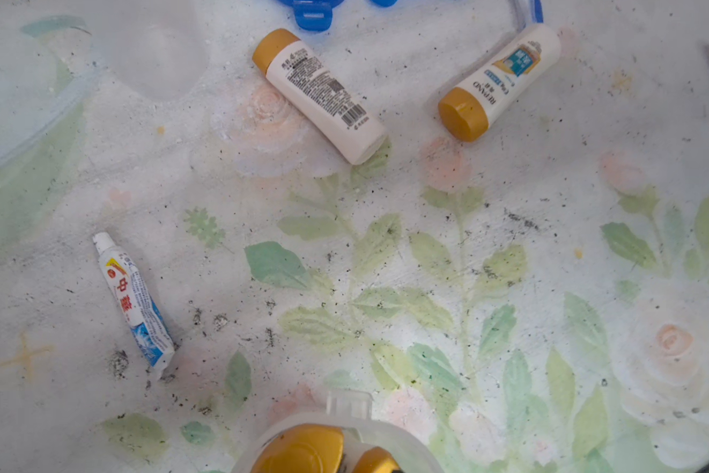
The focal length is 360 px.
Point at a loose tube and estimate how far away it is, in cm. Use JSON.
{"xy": [133, 299], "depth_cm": 23.5}
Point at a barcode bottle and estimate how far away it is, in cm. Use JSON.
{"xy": [317, 93], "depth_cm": 27.4}
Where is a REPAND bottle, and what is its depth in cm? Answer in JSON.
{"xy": [498, 79], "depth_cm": 29.3}
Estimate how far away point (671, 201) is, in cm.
31.4
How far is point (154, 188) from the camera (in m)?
0.272
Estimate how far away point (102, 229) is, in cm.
26.2
